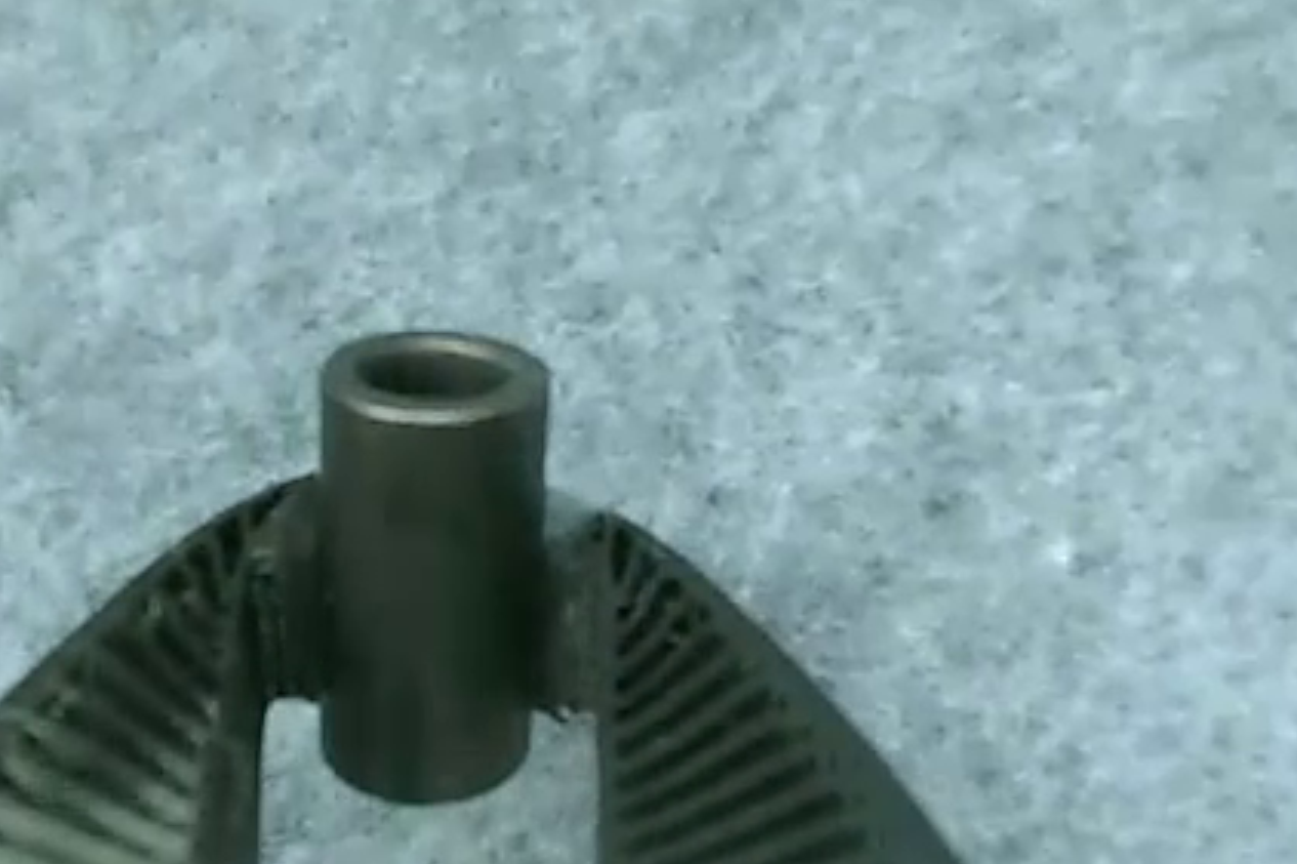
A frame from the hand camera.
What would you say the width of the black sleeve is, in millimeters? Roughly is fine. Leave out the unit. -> 19
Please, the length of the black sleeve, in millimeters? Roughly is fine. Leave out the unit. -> 39
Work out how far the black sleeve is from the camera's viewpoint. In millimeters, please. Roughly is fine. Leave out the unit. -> 104
